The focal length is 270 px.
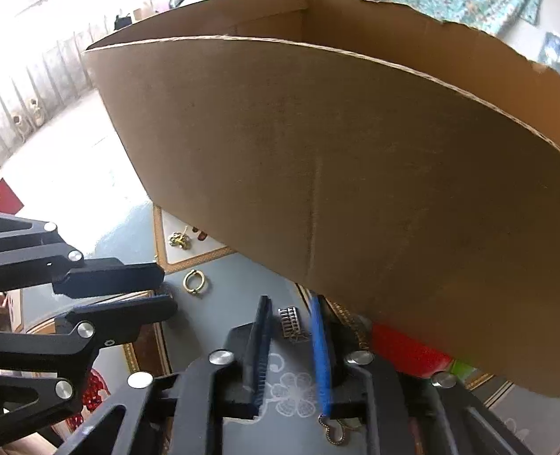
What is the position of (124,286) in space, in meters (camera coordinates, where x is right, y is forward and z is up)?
(-0.077, 0.117, -0.028)

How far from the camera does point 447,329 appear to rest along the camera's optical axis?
0.082 meters

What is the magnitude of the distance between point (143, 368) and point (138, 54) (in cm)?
13.1

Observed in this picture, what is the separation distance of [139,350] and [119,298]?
1.23 inches

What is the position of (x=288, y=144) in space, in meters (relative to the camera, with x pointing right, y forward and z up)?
(0.002, 0.062, 0.019)

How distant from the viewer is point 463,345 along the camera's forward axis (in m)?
0.085

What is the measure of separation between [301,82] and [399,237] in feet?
0.142

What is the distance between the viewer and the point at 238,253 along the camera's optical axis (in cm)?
14.4

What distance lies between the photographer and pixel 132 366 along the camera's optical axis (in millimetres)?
108

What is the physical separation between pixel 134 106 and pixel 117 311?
8.4 cm

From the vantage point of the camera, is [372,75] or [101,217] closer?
[372,75]

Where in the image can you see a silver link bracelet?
[293,324]

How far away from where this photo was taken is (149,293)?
132 millimetres

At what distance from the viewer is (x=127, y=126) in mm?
104

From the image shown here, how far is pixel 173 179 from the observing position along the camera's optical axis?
116mm

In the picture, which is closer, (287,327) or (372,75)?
(372,75)

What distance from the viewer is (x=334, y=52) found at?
0.038 m

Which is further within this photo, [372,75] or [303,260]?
[303,260]
